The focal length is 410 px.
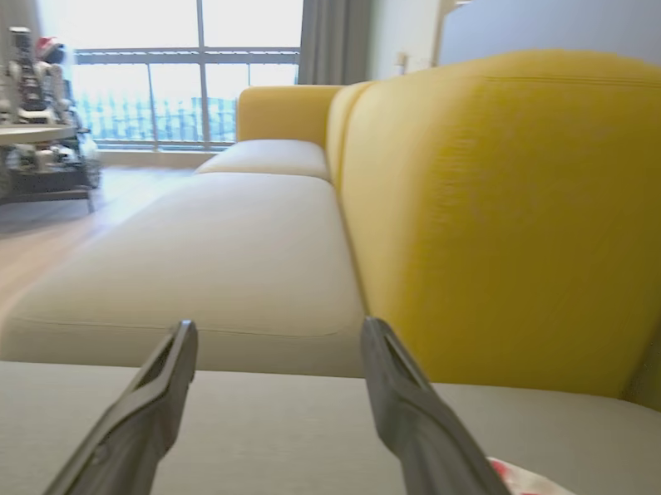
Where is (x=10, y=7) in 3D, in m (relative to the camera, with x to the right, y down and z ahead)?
(-2.073, -1.583, 2.418)

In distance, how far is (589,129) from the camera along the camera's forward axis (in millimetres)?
368

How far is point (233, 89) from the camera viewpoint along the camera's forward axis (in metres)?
2.885

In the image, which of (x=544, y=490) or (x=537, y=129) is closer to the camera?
(x=544, y=490)

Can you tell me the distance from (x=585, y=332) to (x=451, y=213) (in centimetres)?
17.8

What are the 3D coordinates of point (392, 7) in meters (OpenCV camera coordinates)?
(0.295, -1.154, 2.065)

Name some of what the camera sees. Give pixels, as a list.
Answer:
- white band (542, 488)

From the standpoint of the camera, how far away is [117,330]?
0.518 metres

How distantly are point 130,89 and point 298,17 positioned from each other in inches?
50.79

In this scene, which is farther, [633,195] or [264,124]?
[264,124]

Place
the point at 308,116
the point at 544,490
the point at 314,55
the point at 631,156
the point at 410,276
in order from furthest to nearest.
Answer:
the point at 314,55, the point at 308,116, the point at 410,276, the point at 631,156, the point at 544,490

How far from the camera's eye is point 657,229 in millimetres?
394

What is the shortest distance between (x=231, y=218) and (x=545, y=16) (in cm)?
66.0

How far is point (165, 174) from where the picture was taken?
2659 mm

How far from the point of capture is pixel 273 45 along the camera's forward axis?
9.253 feet

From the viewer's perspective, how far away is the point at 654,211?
38.5cm

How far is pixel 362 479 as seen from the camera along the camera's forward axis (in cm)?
28.2

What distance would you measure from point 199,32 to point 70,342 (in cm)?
283.1
